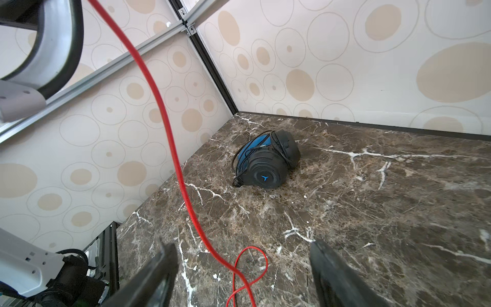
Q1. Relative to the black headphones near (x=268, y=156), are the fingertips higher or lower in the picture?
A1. lower

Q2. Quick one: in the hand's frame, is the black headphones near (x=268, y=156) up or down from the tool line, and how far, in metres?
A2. 0.101 metres down

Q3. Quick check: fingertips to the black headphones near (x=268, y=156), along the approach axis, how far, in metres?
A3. 0.289 metres

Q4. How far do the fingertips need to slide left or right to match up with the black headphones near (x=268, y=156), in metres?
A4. 0.058 metres to the right

